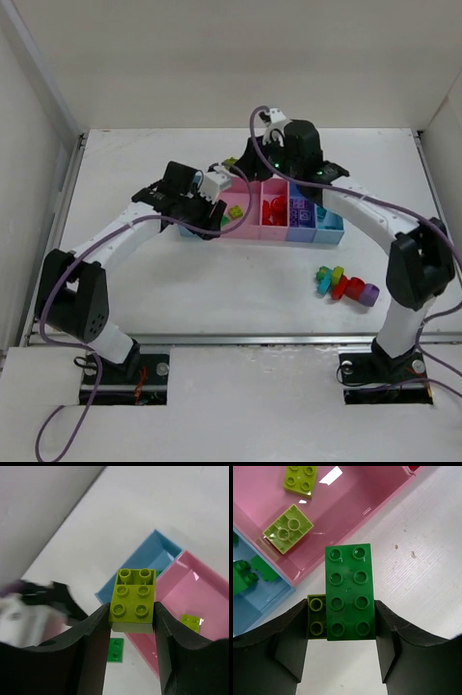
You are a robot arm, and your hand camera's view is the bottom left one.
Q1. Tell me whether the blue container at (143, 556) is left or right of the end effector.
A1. Right.

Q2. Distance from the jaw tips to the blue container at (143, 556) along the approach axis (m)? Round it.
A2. 0.19 metres.

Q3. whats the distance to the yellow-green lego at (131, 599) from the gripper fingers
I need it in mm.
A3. 16 millimetres.

